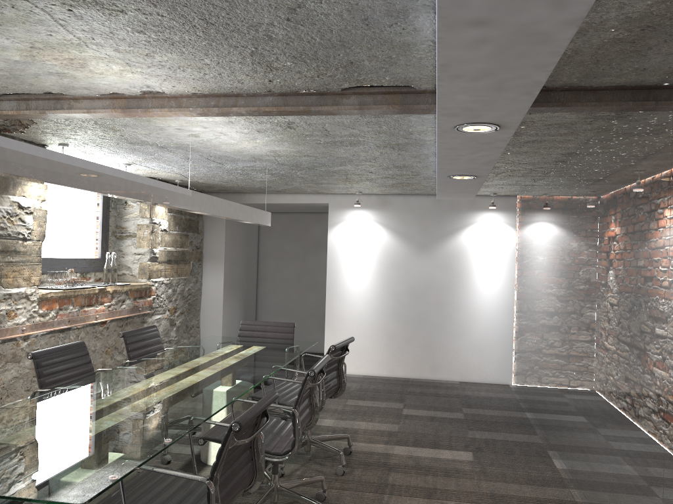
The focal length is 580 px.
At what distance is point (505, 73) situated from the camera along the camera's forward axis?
75.2 inches

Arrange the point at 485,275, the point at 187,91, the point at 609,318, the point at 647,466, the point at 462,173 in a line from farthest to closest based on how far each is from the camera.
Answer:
the point at 485,275 > the point at 462,173 > the point at 609,318 > the point at 187,91 > the point at 647,466

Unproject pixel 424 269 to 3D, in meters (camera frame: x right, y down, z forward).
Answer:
(1.02, 0.20, 6.79)

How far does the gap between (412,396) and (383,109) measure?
13.0 ft

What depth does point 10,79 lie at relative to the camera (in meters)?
2.63

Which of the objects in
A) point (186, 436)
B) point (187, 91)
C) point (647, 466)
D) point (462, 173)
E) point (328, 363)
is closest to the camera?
point (647, 466)

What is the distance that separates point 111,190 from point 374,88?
1225 mm

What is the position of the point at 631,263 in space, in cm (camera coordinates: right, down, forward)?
(135, 5, 267)

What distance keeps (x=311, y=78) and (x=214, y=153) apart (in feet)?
6.85

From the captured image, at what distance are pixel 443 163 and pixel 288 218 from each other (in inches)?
195

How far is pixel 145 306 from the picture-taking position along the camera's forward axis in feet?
19.0

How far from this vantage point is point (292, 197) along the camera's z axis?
7.07m

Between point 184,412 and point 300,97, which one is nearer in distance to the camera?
point 184,412

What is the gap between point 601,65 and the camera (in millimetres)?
2204

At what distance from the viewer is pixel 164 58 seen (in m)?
2.27

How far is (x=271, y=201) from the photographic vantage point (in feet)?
23.3

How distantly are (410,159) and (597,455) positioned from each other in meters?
2.35

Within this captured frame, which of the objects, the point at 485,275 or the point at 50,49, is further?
the point at 485,275

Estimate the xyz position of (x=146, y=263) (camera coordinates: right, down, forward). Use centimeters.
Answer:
(-192, 12, 592)

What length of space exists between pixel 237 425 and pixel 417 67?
4.91ft

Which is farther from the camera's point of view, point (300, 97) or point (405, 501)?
point (405, 501)

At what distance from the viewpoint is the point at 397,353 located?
683 centimetres

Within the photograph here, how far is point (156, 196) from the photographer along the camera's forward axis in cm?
281
